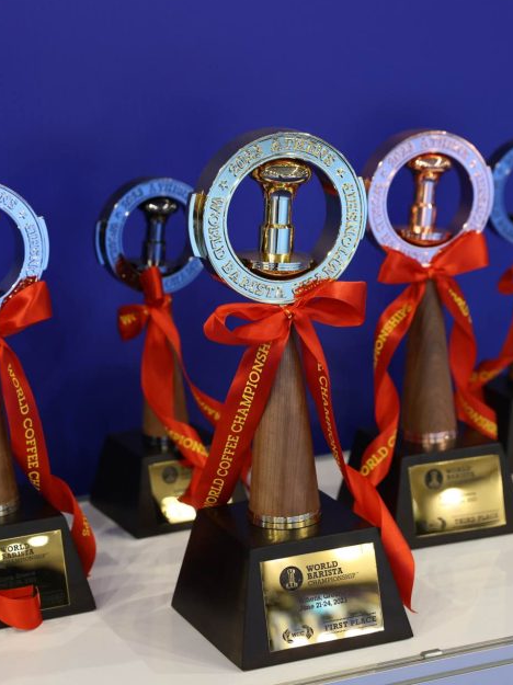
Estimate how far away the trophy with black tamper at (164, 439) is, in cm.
139.5
